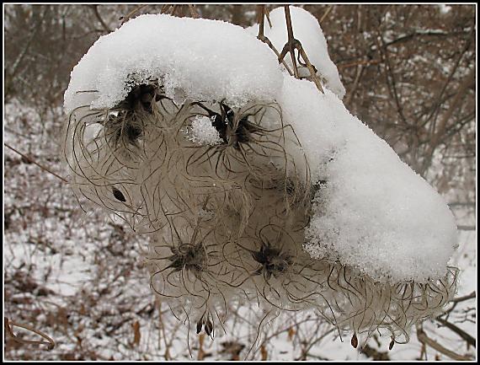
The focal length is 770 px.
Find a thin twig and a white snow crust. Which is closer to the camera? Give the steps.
Thin twig: at (301, 52), depth: about 24.1 cm
White snow crust: at (327, 135), depth: about 21.1 cm
Compare the depths: 21.1 < 24.1
Closer to the camera: white snow crust
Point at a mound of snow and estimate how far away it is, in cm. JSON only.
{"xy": [175, 63], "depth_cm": 19.4}
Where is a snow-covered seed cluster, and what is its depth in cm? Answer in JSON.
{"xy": [242, 195], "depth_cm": 20.6}
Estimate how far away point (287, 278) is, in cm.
22.0
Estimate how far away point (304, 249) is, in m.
0.21
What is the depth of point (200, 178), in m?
0.20
